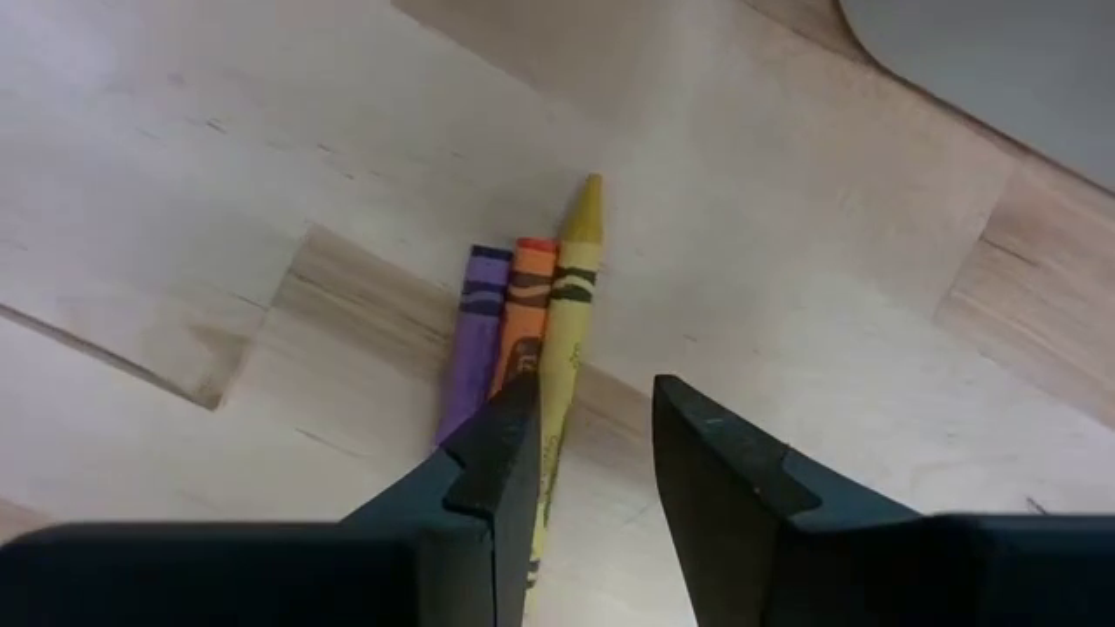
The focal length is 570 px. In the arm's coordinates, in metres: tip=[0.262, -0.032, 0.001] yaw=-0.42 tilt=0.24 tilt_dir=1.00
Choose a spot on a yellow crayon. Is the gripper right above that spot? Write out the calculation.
Yellow crayon: pixel (582, 235)
Where the gripper would land: (603, 392)
Offset right in the image ~ -0.005 m
Offset up in the image ~ 0.033 m
Image right, in the arm's axes = (cos(yaw), sin(yaw)) = (cos(-0.42), sin(-0.42)) = (0.913, -0.408)
Image up, in the arm's axes = (-sin(yaw), cos(yaw)) = (0.408, 0.913)
Move = offset right * image right + offset up * image up = -0.005 * (0.913, -0.408) + 0.033 * (0.408, 0.913) = (0.009, 0.032) m
Target = tip + move = (0.262, -0.032) + (0.009, 0.032) = (0.271, 0.000) m
Distance to move = sqrt(0.009**2 + 0.032**2) = 0.033 m
Lined up (within 0.02 m)? 0.033 >= 0.02, so no
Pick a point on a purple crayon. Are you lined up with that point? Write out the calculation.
Purple crayon: pixel (474, 357)
Where the gripper would land: (603, 392)
Offset right in the image ~ -0.026 m
Offset up in the image ~ 0.009 m
Image right, in the arm's axes = (cos(yaw), sin(yaw)) = (cos(-0.42), sin(-0.42)) = (0.913, -0.408)
Image up, in the arm's axes = (-sin(yaw), cos(yaw)) = (0.408, 0.913)
Move = offset right * image right + offset up * image up = -0.026 * (0.913, -0.408) + 0.009 * (0.408, 0.913) = (-0.020, 0.019) m
Target = tip + move = (0.262, -0.032) + (-0.020, 0.019) = (0.242, -0.013) m
Distance to move = sqrt((-0.020)**2 + 0.019**2) = 0.028 m
Lined up (within 0.02 m)? 0.028 >= 0.02, so no
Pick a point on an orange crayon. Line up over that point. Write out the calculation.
Orange crayon: pixel (535, 251)
Where the gripper would land: (603, 392)
Offset right in the image ~ -0.014 m
Offset up in the image ~ 0.030 m
Image right, in the arm's axes = (cos(yaw), sin(yaw)) = (cos(-0.42), sin(-0.42)) = (0.913, -0.408)
Image up, in the arm's axes = (-sin(yaw), cos(yaw)) = (0.408, 0.913)
Move = offset right * image right + offset up * image up = -0.014 * (0.913, -0.408) + 0.030 * (0.408, 0.913) = (-0.001, 0.033) m
Target = tip + move = (0.262, -0.032) + (-0.001, 0.033) = (0.261, 0.001) m
Distance to move = sqrt((-0.001)**2 + 0.033**2) = 0.033 m
Lined up to begin with (within 0.02 m)? 0.033 >= 0.02, so no
